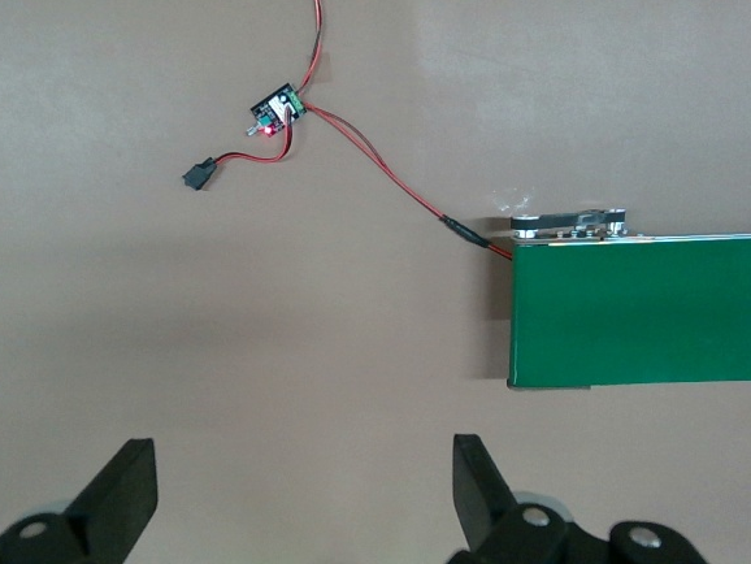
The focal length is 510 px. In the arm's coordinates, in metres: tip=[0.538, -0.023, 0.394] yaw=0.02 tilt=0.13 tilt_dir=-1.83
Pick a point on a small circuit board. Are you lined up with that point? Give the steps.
Small circuit board: pixel (281, 105)
Where the gripper would land: (343, 236)
Offset right in the picture ~ -0.062 m
Offset up in the picture ~ 0.138 m
Picture right, in the arm's axes = (cos(yaw), sin(yaw)) = (cos(0.02), sin(0.02)) = (1.000, 0.020)
Picture up, in the arm's axes = (-sin(yaw), cos(yaw)) = (-0.020, 1.000)
Move = offset right * picture right + offset up * picture up = -0.062 * (1.000, 0.020) + 0.138 * (-0.020, 1.000) = (-0.065, 0.137) m
Target = tip + move = (0.538, -0.023) + (-0.065, 0.137) = (0.473, 0.114) m
Distance to move = sqrt((-0.065)**2 + 0.137**2) = 0.152 m
Lined up (within 0.02 m)? 0.152 >= 0.02, so no
